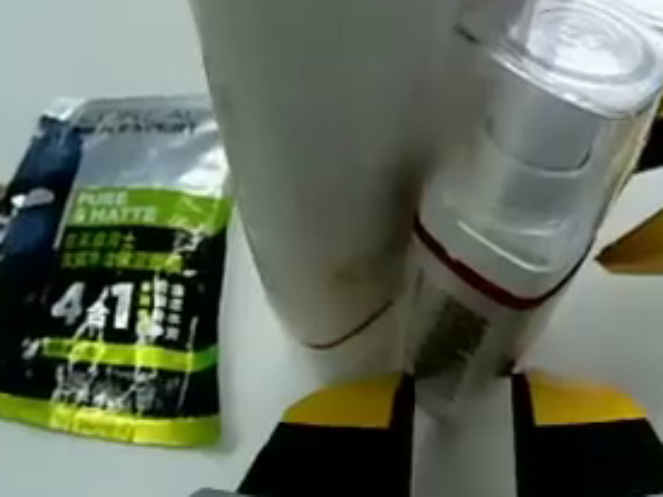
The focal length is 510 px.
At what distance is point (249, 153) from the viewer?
0.254 feet

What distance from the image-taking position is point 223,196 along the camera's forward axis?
0.199 meters

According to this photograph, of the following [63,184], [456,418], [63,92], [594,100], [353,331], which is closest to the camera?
[594,100]

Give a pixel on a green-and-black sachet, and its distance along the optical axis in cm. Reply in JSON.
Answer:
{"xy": [107, 278], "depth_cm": 17.5}

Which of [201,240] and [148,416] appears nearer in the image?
[148,416]

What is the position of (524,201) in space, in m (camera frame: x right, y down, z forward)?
(0.028, -0.007, 0.071)

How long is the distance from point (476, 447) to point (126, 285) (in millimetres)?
127

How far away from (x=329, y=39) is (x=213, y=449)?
0.414ft

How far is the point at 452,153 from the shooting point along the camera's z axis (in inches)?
3.18

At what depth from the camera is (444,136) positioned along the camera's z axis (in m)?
0.082

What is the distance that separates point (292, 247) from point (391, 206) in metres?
0.020

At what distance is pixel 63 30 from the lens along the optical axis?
279 millimetres

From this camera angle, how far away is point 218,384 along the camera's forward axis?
15.6 centimetres

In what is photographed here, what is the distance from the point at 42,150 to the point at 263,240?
0.581 feet

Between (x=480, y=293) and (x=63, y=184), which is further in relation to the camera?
(x=63, y=184)

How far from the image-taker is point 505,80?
6.3cm

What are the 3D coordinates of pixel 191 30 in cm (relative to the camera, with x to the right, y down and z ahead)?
(-8.7, -12.2, 27.4)

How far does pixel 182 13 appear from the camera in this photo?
11.27 inches
